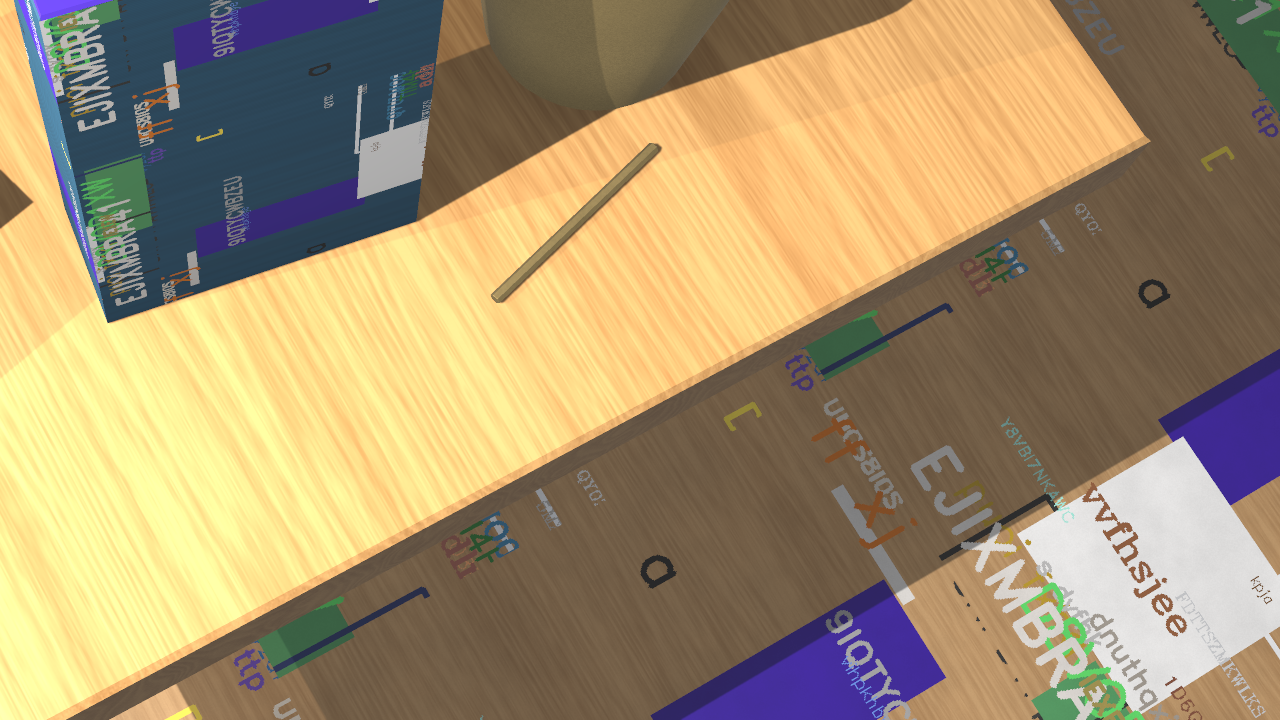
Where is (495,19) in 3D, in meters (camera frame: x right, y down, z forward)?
(-0.041, -0.097, 0.618)

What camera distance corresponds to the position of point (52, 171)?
2.013 ft

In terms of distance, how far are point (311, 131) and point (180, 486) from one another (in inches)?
4.37

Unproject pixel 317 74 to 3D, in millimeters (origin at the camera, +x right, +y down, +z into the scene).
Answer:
(-76, -67, 513)

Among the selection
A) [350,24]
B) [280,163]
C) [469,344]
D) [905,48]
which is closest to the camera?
[350,24]

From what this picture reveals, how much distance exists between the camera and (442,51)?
0.645m

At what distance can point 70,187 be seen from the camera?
0.543 m

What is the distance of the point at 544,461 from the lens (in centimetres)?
60.7

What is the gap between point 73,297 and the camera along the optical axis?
60.2 centimetres

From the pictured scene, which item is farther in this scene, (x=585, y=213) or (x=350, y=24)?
(x=585, y=213)

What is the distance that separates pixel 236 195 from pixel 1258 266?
0.945 metres

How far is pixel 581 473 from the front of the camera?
125.3cm

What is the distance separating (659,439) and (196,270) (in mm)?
692

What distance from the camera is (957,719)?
123.5cm

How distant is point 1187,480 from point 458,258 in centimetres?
79.0

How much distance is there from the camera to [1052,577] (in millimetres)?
1273

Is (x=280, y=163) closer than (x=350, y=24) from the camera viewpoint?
No

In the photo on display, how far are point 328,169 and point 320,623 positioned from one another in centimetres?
67.1

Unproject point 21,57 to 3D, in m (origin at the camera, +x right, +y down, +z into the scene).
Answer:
(-0.177, -0.087, 0.624)

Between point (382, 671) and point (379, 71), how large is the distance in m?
0.718

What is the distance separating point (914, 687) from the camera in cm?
123.8

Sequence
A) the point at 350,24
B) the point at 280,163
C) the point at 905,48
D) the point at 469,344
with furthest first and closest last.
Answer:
the point at 905,48, the point at 469,344, the point at 280,163, the point at 350,24

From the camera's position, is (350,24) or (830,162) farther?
(830,162)
